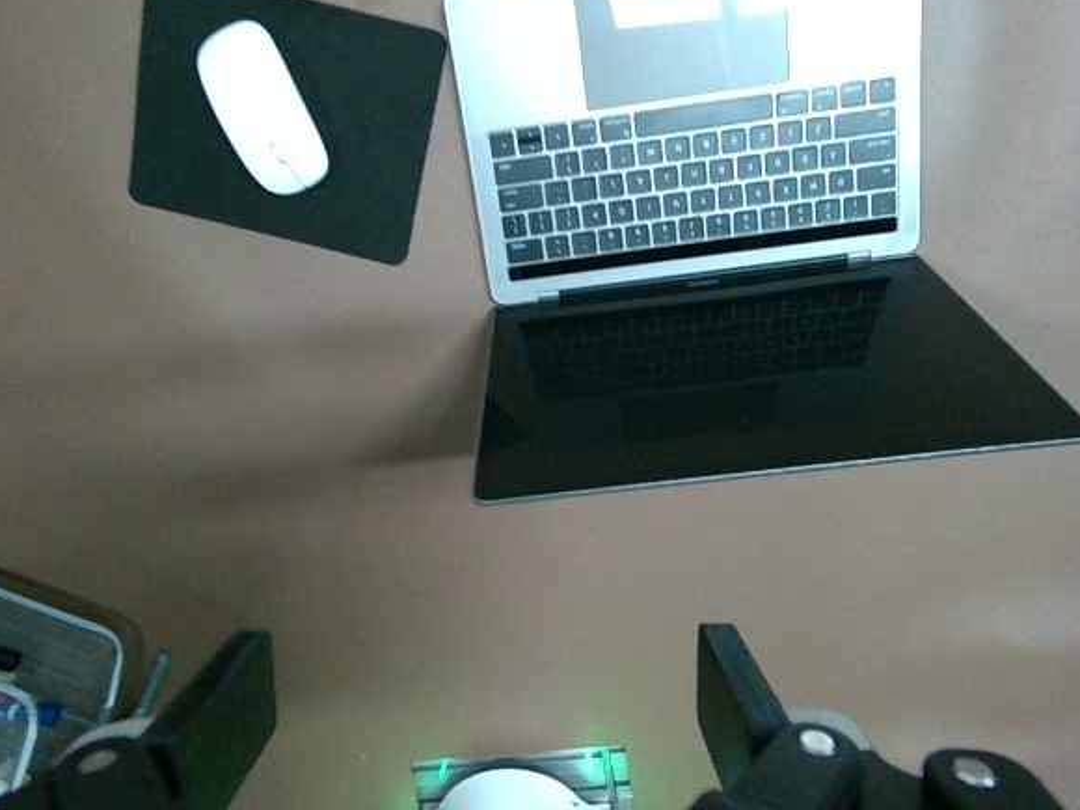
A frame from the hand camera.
breadth of the white mouse located at 257,103:
55 mm
distance camera to the white mouse located at 257,103:
478 mm
sensor-to-laptop located at 691,125 distance:
485 mm
